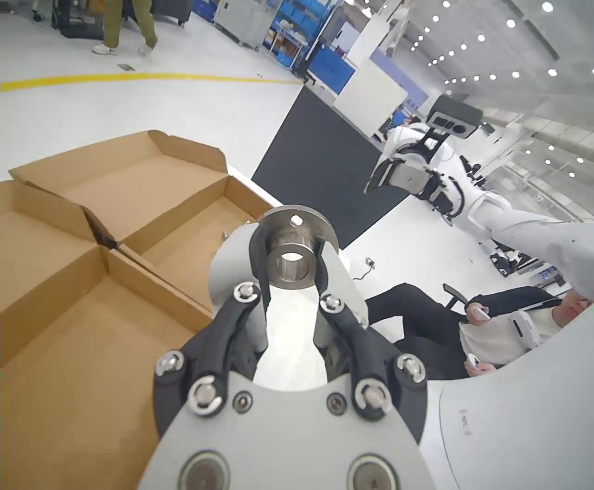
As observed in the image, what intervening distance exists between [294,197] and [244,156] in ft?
3.902

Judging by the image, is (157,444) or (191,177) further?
(191,177)

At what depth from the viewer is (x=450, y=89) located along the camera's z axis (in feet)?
19.555

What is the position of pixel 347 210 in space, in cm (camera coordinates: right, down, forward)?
(33.7, -21.6, 128.9)

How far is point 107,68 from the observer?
1822 mm

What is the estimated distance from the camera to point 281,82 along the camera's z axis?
488.5 cm

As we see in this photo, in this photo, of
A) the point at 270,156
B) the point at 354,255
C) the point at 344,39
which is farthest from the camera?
the point at 344,39

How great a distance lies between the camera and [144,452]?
0.248 metres

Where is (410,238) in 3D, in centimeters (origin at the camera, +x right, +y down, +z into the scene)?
(184.6, -14.4, 334.9)

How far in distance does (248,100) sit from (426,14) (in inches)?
225.74

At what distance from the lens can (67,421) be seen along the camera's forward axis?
226mm

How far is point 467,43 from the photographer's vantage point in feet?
16.009

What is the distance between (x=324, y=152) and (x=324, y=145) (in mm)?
36

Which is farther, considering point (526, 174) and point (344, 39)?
point (344, 39)

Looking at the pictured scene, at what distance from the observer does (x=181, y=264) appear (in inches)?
16.51

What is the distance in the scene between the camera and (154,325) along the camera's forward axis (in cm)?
33.7

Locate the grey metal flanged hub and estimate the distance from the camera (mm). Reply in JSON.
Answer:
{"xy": [288, 266], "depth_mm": 138}

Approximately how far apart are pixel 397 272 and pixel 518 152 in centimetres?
572.8
